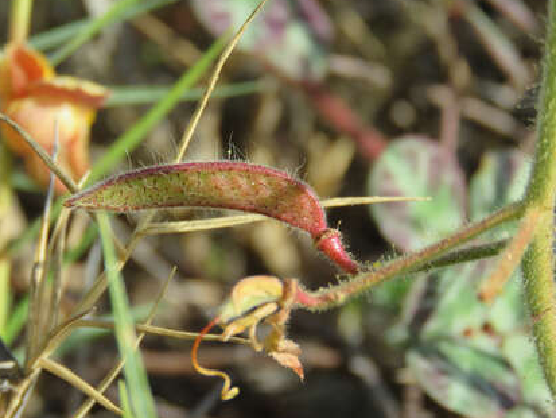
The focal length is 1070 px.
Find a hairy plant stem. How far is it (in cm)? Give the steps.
Position in the image: (401, 263)
Edges: (302, 306), (523, 206)
Span in pixels = √((523 - 302)² + (306 - 206)²) = 243 px
Physical span ≈ 2.5 cm
Distance = focal length · physical span / span in pixels = 1070 · 2.5 / 243 = 11.0 cm
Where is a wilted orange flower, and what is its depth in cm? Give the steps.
Position in the image: (46, 109)
Edges: (10, 45), (81, 175)
Span in pixels = √((81 - 10)² + (175 - 45)²) = 148 px
Physical span ≈ 2.1 cm
Distance = focal length · physical span / span in pixels = 1070 · 2.1 / 148 = 15.2 cm
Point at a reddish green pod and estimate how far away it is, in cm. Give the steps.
Position in the image: (218, 194)
Edges: (70, 197), (323, 211)
Span in pixels = √((323 - 70)² + (211 - 197)²) = 253 px
Physical span ≈ 2.6 cm
Distance = focal length · physical span / span in pixels = 1070 · 2.6 / 253 = 11.0 cm
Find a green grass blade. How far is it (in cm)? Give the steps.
Position in the image: (155, 112)
Edges: (90, 180), (226, 37)
Span in pixels = √((226 - 90)² + (180 - 37)²) = 197 px
Physical span ≈ 2.8 cm
Distance = focal length · physical span / span in pixels = 1070 · 2.8 / 197 = 15.2 cm
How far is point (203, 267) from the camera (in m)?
0.212
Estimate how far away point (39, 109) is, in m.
0.147
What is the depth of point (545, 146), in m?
0.110
